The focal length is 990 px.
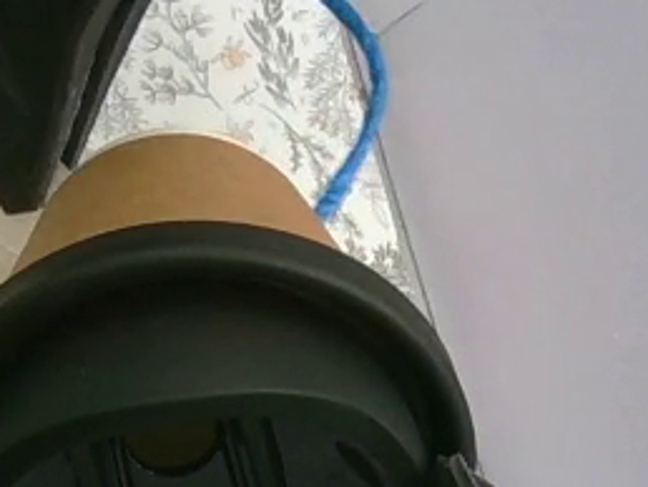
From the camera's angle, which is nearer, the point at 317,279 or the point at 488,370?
the point at 317,279

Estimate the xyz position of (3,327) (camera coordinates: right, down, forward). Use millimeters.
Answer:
(-44, 11, 132)

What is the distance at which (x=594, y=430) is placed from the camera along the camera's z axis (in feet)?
2.074

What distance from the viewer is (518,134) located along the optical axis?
65.7cm

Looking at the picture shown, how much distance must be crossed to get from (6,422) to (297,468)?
0.041m

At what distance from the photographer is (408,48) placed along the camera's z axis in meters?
0.726

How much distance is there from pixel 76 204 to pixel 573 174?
0.492 meters

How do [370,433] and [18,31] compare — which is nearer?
[370,433]

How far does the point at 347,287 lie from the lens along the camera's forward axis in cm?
13.7

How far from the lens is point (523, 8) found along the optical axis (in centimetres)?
64.6

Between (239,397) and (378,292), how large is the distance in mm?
28

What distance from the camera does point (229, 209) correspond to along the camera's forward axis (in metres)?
0.158

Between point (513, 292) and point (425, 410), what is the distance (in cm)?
53.6

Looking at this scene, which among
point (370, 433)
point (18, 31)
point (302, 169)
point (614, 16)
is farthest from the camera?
point (302, 169)

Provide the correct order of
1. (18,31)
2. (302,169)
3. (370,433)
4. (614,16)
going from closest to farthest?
(370,433), (18,31), (614,16), (302,169)

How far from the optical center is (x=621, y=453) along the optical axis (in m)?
0.617

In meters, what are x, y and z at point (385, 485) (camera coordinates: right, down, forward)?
(0.009, 0.034, 0.138)

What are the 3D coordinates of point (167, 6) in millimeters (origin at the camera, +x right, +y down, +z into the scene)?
(-104, -154, 662)

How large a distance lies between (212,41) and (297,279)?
560mm

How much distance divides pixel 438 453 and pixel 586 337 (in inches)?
19.79

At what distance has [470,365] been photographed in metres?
0.708

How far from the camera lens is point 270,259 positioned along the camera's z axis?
0.134 meters

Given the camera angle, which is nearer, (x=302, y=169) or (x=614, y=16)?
(x=614, y=16)
